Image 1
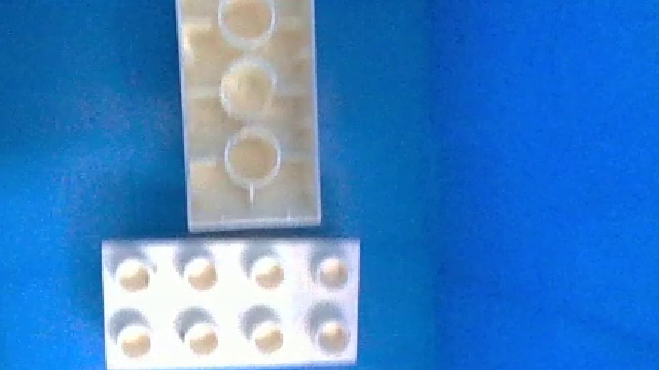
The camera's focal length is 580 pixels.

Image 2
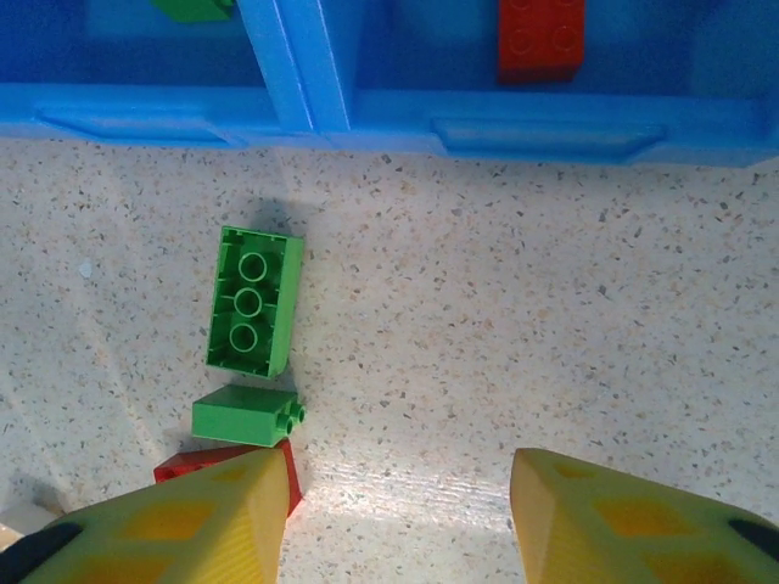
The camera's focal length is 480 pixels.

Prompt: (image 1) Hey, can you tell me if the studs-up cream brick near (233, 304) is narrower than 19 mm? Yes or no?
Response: No

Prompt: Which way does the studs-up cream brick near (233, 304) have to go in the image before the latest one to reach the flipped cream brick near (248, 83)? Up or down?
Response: up

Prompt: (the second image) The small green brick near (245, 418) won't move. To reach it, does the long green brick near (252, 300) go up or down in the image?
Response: down

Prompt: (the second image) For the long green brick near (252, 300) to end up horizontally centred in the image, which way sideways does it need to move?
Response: right

